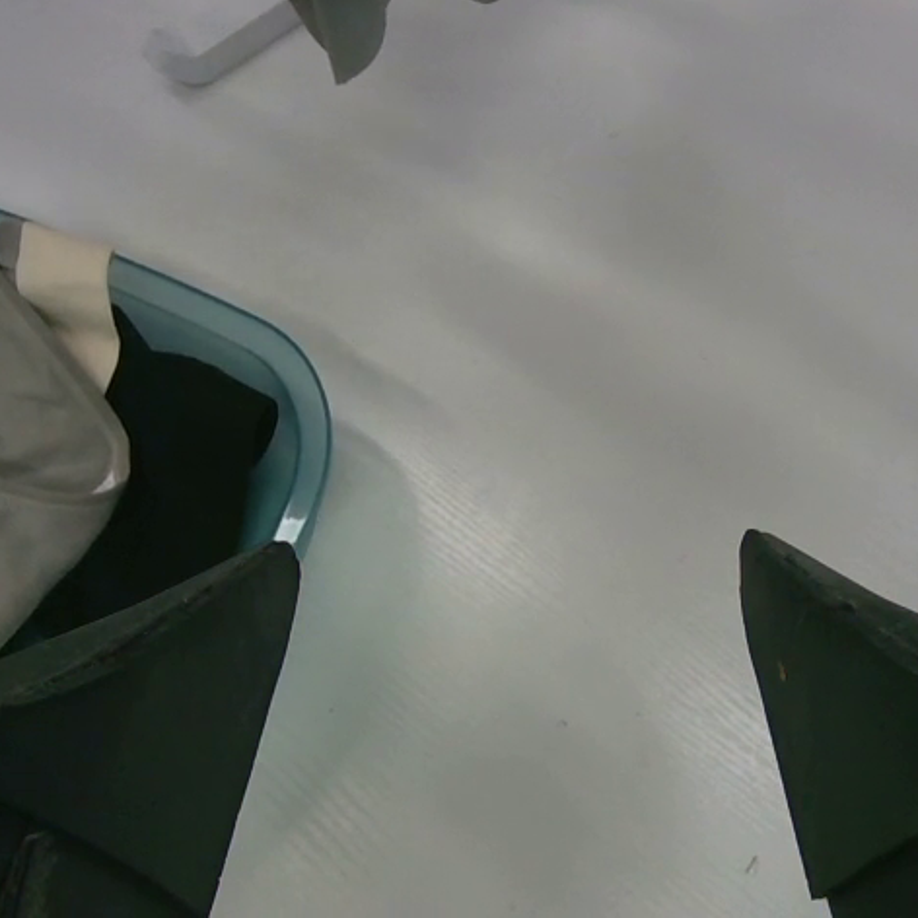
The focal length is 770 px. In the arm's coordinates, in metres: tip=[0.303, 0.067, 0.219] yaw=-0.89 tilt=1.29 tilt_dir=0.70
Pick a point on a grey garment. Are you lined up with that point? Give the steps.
Grey garment: pixel (22, 446)
Spot straight below the gripper: (568, 685)
Offset right in the image: about -0.220 m
Offset up in the image: about 0.089 m
Image right, in the arm's axes = (cos(yaw), sin(yaw)) = (cos(-0.89), sin(-0.89)) = (0.629, -0.777)
Image up, in the arm's axes = (-sin(yaw), cos(yaw)) = (0.777, 0.629)
Move = offset right * image right + offset up * image up = -0.220 * (0.629, -0.777) + 0.089 * (0.777, 0.629) = (-0.069, 0.227) m
Goal = tip + move = (0.303, 0.067) + (-0.069, 0.227) = (0.234, 0.294) m
Length of the move = sqrt((-0.069)^2 + 0.227^2) = 0.237 m
Lined up (within 0.02 m)? 0.237 >= 0.02, so no
